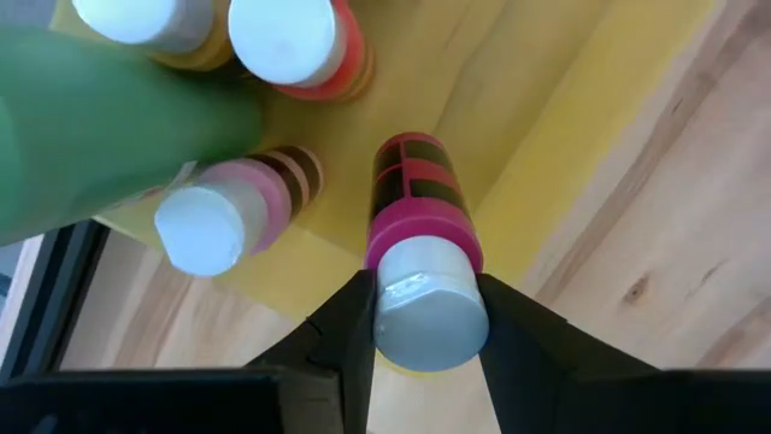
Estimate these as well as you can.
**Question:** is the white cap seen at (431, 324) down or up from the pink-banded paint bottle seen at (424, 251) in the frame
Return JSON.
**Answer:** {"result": "down"}

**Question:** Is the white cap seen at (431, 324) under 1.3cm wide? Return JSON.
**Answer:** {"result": false}

